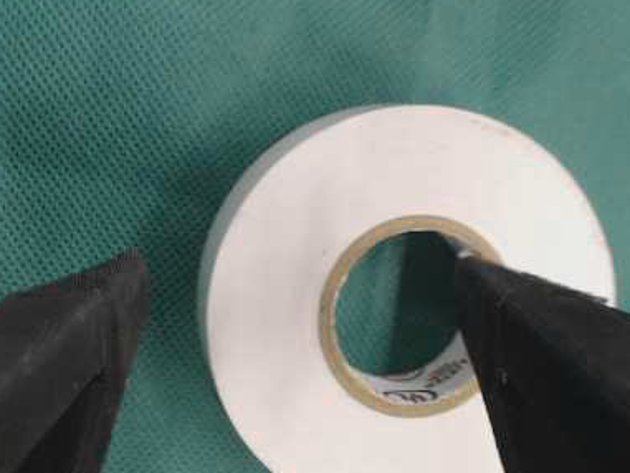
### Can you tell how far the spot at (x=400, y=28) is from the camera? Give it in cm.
20 centimetres or so.

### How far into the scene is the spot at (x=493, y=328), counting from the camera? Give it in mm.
Depth: 151 millimetres.

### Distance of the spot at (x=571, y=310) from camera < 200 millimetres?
yes

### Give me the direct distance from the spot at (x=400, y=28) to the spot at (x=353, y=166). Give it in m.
They're about 0.03 metres apart.

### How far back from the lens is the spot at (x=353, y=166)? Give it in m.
Close to 0.18 metres.

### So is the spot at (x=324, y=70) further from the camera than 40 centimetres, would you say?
no

